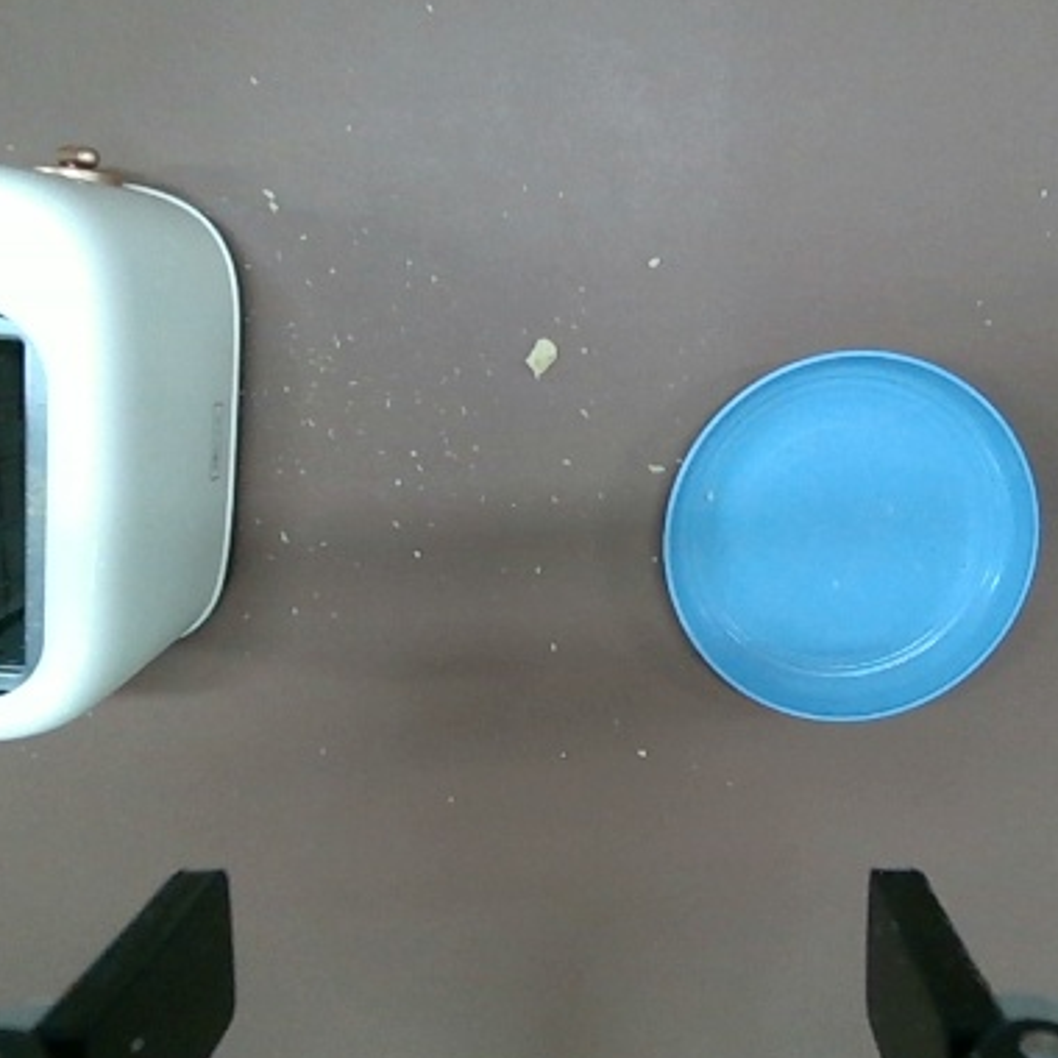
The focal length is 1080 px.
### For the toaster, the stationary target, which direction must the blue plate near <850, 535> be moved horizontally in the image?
left

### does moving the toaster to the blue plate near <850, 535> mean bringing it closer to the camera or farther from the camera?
farther

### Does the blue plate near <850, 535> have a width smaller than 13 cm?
No

